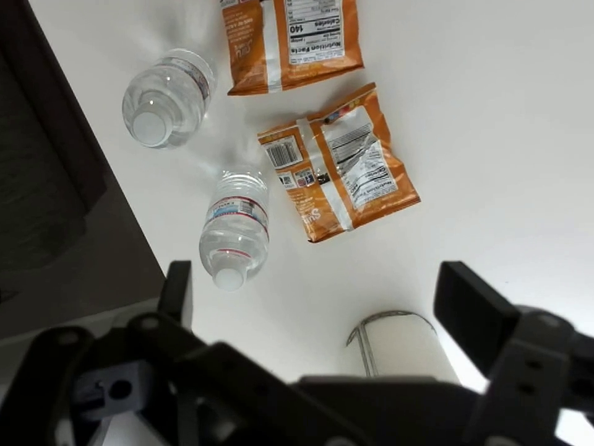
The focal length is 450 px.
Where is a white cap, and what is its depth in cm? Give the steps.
Location: (149, 126)
Edge pixels: (136, 115), (163, 142)
Size in the image = √((163 − 136)² + (142 − 115)²) = 38 px
True size ≈ 2.5 cm
Distance = focal length × true size ÷ size in the image = 450 × 2.5 ÷ 38 = 29.6 cm
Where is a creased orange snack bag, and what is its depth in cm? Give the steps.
Location: (292, 36)
Edge pixels: (229, 48), (358, 36)
Size in the image = √((358 − 229)² + (48 − 36)²) = 130 px
True size ≈ 12.6 cm
Distance = focal length × true size ÷ size in the image = 450 × 12.6 ÷ 130 = 43.6 cm
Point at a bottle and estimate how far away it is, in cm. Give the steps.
Location: (171, 90)
Edge pixels: (130, 82), (203, 114)
Size in the image = √((203 − 130)² + (114 − 82)²) = 80 px
True size ≈ 5.9 cm
Distance = focal length × true size ÷ size in the image = 450 × 5.9 ÷ 80 = 33.2 cm
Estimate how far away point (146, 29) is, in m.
0.464
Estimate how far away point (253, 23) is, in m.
0.438
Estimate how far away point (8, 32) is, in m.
0.948
